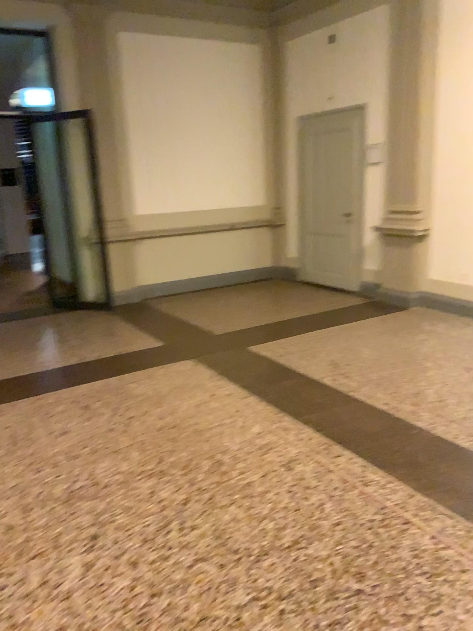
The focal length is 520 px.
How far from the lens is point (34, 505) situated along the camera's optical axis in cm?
250

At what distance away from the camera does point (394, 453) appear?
2.81 metres

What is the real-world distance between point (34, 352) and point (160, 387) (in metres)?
1.51

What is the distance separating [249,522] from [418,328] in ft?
10.6

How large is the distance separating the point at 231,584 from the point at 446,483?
1.19m

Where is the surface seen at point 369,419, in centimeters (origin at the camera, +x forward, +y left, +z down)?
(322, -82, 68)

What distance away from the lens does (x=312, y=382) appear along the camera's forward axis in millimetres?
3840

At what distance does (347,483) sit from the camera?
2.57m

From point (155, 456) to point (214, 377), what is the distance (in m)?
1.16

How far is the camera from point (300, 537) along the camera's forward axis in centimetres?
220

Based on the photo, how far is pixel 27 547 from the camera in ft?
7.26

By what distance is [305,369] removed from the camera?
4.07 metres

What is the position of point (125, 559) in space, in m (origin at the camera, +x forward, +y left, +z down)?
(2.12, 0.44, 1.01)

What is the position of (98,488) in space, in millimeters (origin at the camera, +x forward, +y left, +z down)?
(2615, 682, 894)

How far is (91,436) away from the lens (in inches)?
124

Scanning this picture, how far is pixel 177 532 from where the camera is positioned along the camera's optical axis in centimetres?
227

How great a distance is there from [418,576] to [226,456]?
1.18 meters

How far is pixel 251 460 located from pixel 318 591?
94 cm
